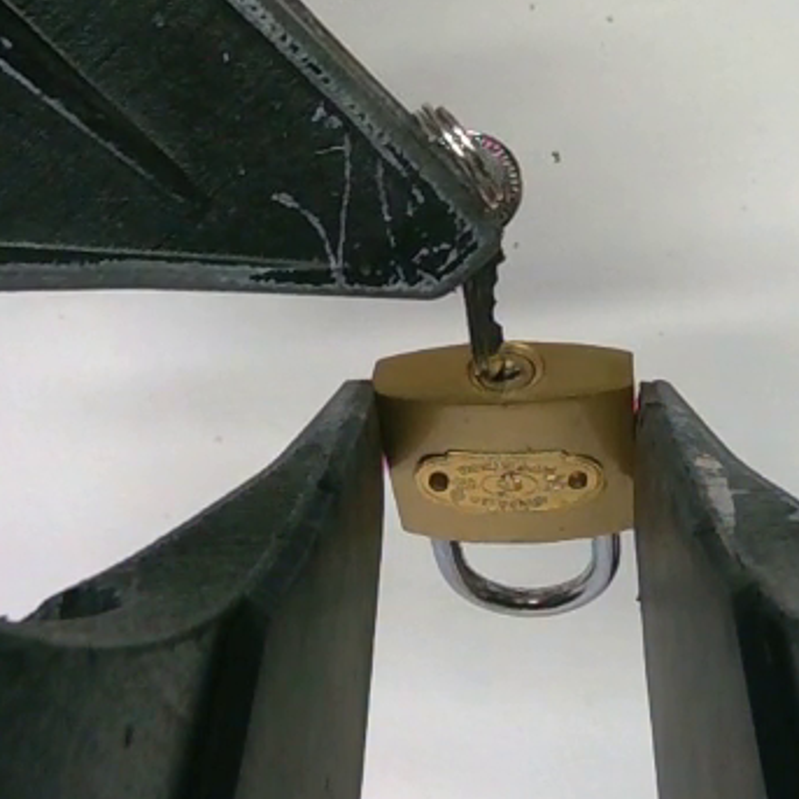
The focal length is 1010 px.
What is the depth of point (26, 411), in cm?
50.4
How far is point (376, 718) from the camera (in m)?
0.444
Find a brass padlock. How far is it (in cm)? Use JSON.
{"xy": [506, 434], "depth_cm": 14.0}
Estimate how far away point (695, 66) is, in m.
0.319
